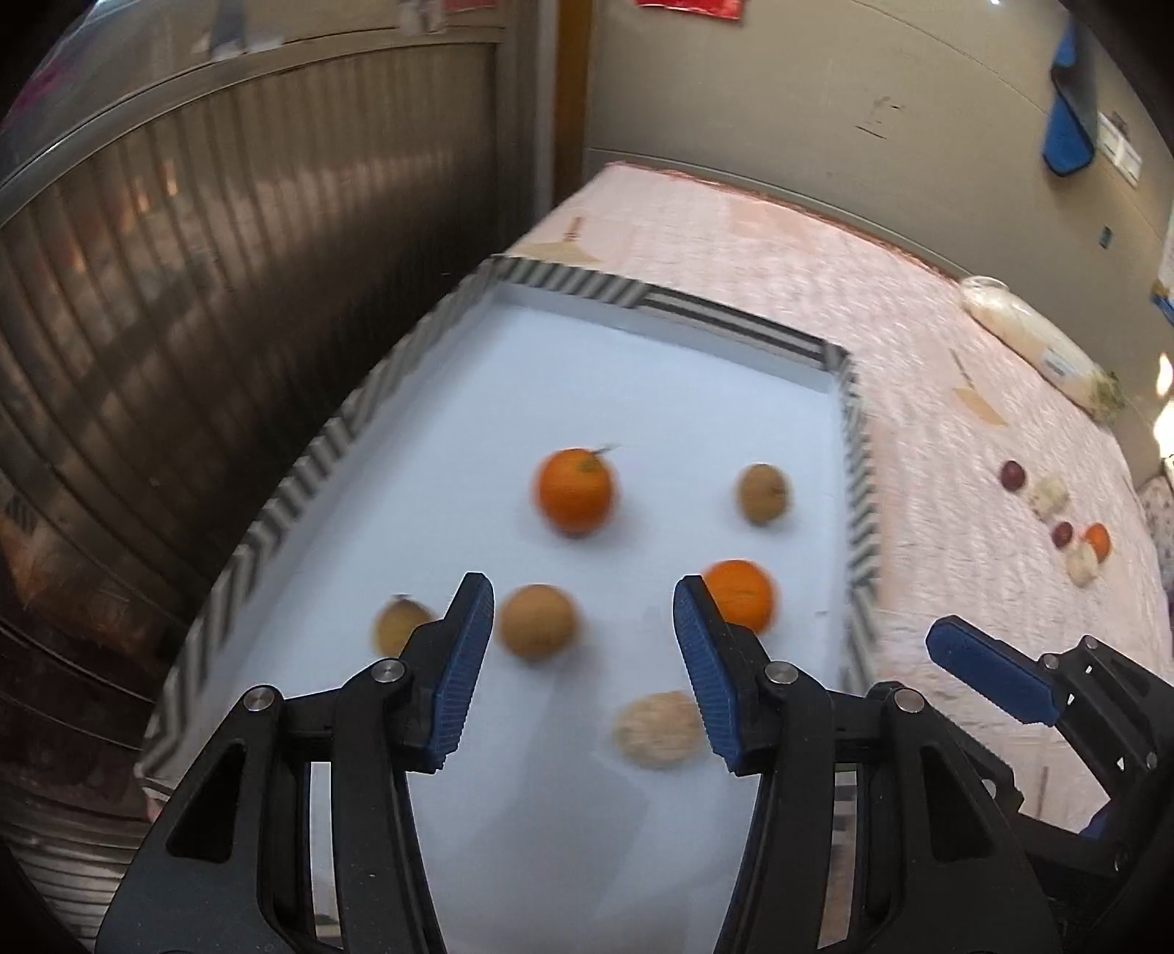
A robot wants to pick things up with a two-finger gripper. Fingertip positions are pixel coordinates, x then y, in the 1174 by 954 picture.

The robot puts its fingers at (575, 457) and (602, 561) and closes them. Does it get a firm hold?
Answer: Yes

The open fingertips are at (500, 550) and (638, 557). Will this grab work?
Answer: No

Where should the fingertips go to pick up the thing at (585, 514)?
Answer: [[509, 502], [638, 514]]

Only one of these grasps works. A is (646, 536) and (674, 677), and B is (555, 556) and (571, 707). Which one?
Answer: B

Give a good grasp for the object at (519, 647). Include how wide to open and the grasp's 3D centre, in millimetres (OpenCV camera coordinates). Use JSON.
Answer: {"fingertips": [[473, 633], [606, 626]], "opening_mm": 48, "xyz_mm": [-14, 53, 153]}

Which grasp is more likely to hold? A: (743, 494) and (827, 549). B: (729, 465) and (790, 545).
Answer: B

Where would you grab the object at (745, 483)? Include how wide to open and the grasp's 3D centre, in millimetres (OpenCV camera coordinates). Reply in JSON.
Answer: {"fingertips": [[712, 476], [796, 535]], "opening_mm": 47, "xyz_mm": [77, 11, 191]}

